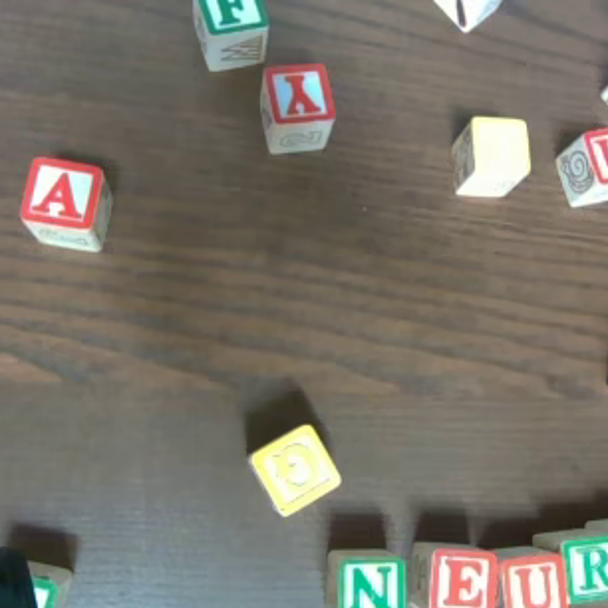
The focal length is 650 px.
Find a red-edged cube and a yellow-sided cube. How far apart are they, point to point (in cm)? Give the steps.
Red-edged cube: at (68, 201), depth ≈ 27.7 cm
Yellow-sided cube: at (293, 467), depth ≈ 27.8 cm
Offset in the image plane ≈ 15.0 cm
Depth offset = 27.8 - 27.7 = 0.1 cm
Straight-line distance = √(offset in the image plane² + depth offset²) = √(15.0² + 0.1²) = 15.0 cm
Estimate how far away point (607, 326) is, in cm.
35.2
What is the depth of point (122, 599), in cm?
28.5
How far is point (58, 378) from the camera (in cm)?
29.4
